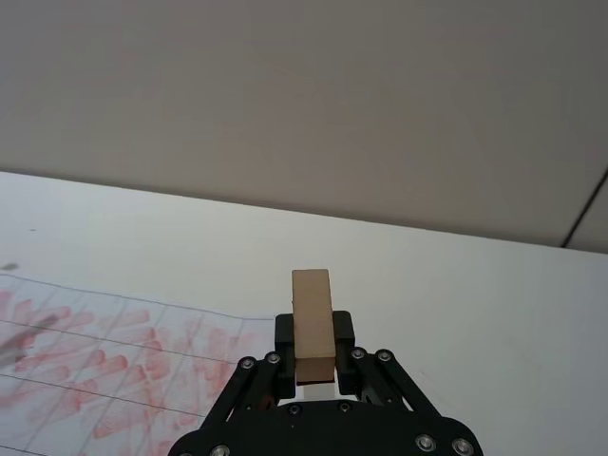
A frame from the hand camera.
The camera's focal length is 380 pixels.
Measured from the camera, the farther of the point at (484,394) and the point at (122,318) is the point at (122,318).
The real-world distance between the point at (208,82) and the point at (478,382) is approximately 327 mm.
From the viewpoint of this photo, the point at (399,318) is 293 mm away.
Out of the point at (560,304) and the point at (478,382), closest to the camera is the point at (478,382).
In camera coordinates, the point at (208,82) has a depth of 338 mm.
